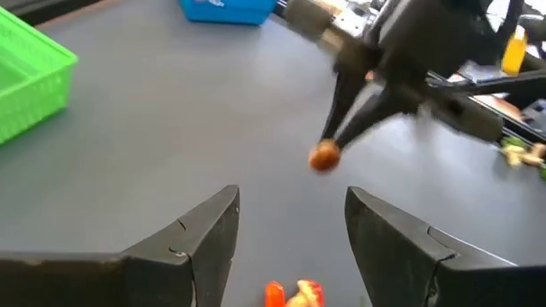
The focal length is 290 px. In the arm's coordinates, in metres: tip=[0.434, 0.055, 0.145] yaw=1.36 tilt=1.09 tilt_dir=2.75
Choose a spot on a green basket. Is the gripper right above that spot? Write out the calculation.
Green basket: at (20, 63)
Where the gripper would land: (210, 299)
Offset right in the picture ≈ -0.202 m
Offset up in the picture ≈ 0.177 m
Picture right, in the arm's axes = (cos(yaw), sin(yaw)) = (cos(1.36), sin(1.36)) = (0.209, 0.978)
Picture up, in the arm's axes = (-sin(yaw), cos(yaw)) = (-0.978, 0.209)
Move = offset right × picture right + offset up × picture up = -0.202 × (0.209, 0.978) + 0.177 × (-0.978, 0.209) = (-0.215, -0.161) m
Target = tip + move = (0.434, 0.055) + (-0.215, -0.161) = (0.219, -0.106) m
Distance to move = √((-0.215)² + (-0.161)²) = 0.269 m
Lined up (within 0.02 m)? 0.269 ≥ 0.02, so no
